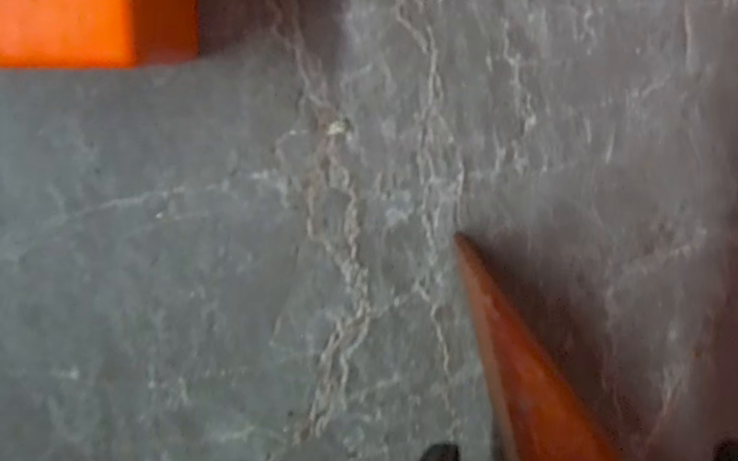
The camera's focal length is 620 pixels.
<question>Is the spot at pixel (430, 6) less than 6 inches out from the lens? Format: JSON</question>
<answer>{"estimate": true}</answer>
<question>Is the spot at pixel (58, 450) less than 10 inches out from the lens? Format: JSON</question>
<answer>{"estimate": true}</answer>
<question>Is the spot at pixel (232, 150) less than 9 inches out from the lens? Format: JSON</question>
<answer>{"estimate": true}</answer>
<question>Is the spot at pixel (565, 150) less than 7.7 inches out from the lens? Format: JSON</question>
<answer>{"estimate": true}</answer>
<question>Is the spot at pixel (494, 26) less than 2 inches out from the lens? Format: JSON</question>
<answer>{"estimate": false}</answer>
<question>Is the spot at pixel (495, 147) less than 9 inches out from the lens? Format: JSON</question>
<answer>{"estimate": true}</answer>
